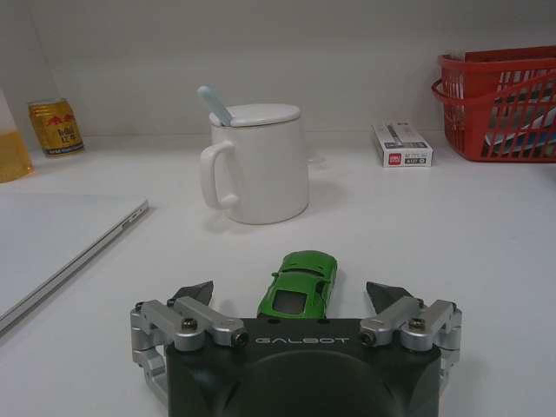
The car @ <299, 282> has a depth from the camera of 7.9 in.
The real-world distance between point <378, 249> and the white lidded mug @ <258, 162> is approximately 4.8 in.
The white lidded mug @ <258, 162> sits 11.5 in from the camera.
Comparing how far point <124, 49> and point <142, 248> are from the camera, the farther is point <124, 49>.
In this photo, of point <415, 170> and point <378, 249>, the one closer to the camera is point <378, 249>.
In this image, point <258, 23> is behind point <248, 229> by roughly 9.4 in.
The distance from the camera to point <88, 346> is 7.9 in.
